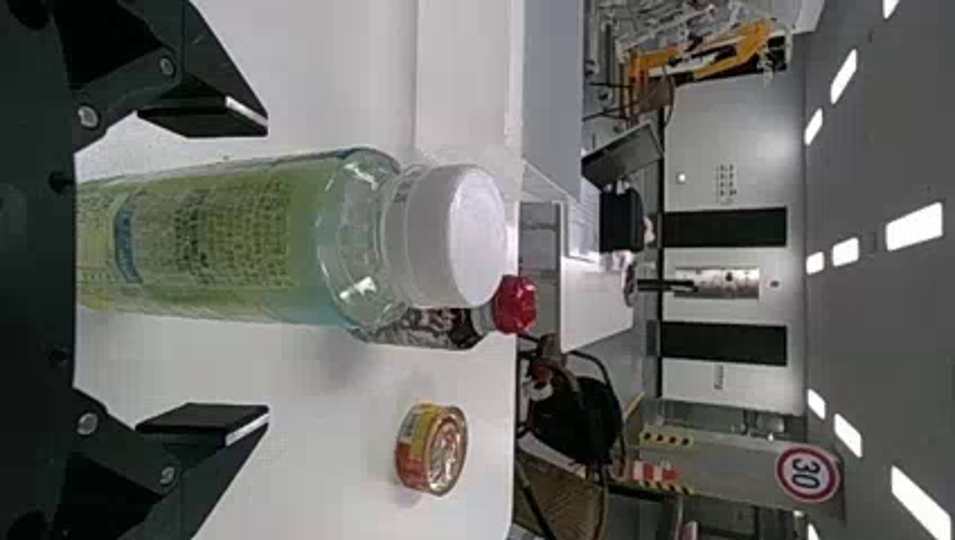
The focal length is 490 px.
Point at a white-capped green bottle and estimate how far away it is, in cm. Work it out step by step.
Pixel: (226, 239)
Edge pixels: (291, 156), (291, 322)
Size in the image = 322 - 156 = 166 px
Real size ≈ 4.9 cm
Distance = focal length * real size / size in the image = 490 * 4.9 / 166 = 14.5 cm
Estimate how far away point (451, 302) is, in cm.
12.8
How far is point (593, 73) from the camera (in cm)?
461.5
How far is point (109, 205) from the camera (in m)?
0.161
